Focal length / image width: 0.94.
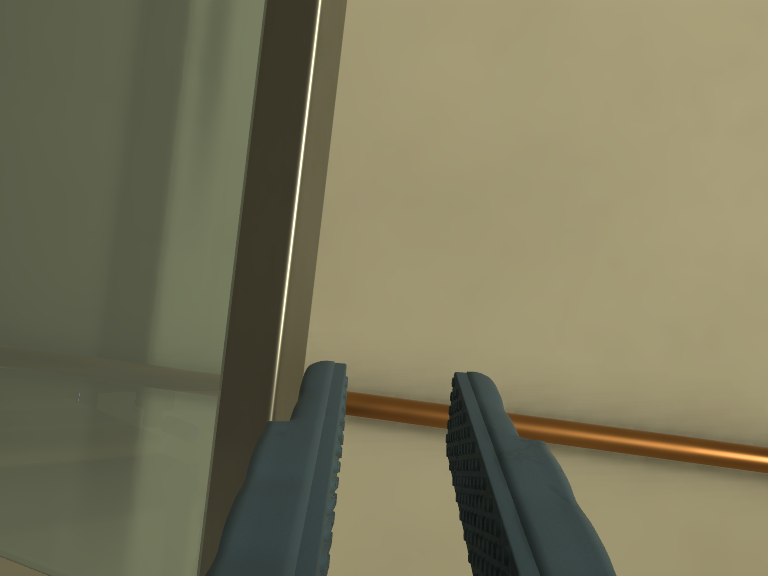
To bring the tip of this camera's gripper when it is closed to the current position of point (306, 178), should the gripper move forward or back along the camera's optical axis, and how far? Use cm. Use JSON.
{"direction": "forward", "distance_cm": 9.5}

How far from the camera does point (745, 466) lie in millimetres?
490

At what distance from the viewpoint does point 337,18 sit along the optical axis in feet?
1.019

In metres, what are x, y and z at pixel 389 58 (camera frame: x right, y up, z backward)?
(0.004, 0.178, -0.559)

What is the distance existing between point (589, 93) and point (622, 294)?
151mm

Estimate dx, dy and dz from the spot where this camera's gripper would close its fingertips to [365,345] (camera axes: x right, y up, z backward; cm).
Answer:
(-1.8, -1.0, -34.9)

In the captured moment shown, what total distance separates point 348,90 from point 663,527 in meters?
0.402

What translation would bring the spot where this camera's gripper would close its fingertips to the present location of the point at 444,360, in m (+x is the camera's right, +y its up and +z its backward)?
(0.042, -0.021, -0.341)

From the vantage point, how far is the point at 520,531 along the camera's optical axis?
4.80 inches

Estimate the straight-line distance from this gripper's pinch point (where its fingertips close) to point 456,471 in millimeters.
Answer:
30

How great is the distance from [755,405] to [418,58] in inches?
14.00

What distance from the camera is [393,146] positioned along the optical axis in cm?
55.6

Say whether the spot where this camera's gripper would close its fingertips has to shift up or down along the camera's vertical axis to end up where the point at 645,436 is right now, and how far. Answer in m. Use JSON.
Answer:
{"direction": "down", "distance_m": 0.069}

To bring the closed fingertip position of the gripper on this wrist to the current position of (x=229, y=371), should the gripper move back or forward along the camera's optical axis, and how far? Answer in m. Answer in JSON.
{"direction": "forward", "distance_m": 0.100}

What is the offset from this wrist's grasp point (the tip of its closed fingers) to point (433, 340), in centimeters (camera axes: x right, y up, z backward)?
(3.4, -0.6, -34.2)

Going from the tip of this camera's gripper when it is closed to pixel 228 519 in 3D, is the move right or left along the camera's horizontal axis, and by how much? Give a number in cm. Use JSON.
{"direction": "left", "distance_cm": 2.9}

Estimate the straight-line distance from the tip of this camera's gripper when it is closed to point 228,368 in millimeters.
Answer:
122

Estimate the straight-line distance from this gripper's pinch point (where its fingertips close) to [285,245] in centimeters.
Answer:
11.4

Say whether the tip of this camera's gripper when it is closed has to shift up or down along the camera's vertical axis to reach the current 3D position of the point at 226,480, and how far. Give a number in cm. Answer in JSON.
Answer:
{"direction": "down", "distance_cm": 4.7}

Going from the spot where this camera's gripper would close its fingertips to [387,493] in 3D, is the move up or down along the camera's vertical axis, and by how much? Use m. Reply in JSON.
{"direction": "down", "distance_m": 0.123}
